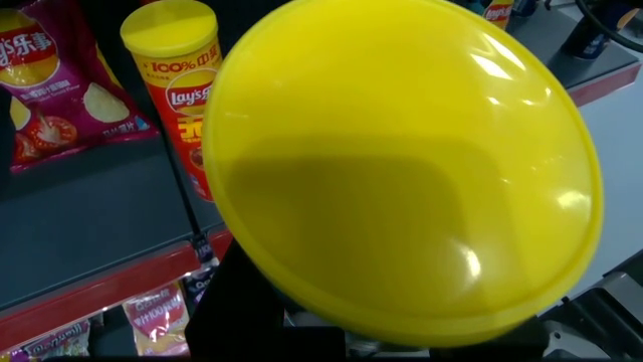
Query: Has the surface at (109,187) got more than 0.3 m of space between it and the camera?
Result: yes
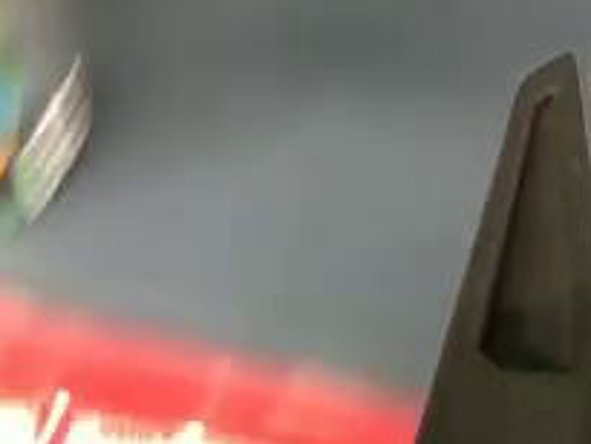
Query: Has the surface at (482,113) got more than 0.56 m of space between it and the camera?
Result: no
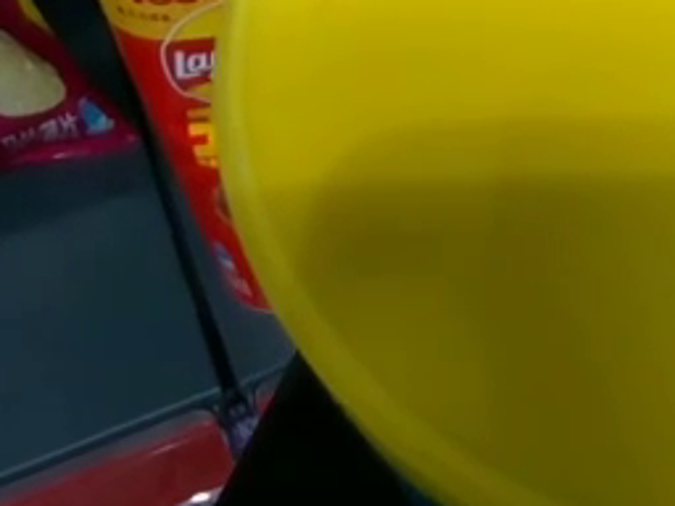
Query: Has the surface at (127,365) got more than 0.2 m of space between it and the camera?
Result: yes
